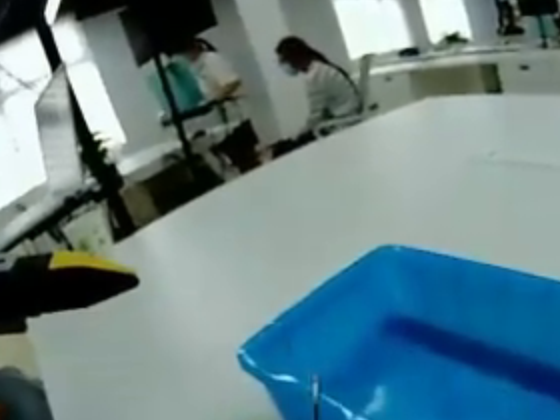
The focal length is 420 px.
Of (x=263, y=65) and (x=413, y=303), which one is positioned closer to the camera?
(x=413, y=303)

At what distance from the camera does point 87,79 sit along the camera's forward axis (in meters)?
3.785

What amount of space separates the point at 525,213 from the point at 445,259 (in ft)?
0.647

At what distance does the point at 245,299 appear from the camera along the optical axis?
36.4 cm

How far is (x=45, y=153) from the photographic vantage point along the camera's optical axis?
34.91 inches

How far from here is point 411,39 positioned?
5379mm

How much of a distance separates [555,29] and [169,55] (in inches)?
188.82

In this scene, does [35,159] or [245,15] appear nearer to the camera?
[35,159]

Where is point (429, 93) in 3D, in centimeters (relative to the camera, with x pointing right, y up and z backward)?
(109.9, 94.1, -301.8)

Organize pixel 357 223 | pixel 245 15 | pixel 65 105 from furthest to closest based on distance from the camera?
pixel 245 15 > pixel 65 105 > pixel 357 223

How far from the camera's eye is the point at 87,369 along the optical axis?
0.341 metres

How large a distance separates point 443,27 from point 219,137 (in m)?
4.989

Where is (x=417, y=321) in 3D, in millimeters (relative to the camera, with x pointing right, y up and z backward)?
(85, -67, -246)

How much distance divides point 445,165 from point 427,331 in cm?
37.2

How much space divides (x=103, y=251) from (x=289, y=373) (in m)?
0.497

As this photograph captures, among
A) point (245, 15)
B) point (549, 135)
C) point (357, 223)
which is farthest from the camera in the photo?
point (245, 15)

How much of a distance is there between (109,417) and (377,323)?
205 mm

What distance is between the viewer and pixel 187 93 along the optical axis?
6.172 feet

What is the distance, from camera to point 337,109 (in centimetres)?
237.6

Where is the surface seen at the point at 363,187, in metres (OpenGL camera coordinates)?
(0.109, 0.032, -0.555)

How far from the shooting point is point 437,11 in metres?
5.590

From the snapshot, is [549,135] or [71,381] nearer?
[71,381]

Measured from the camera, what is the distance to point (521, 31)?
14.977 feet
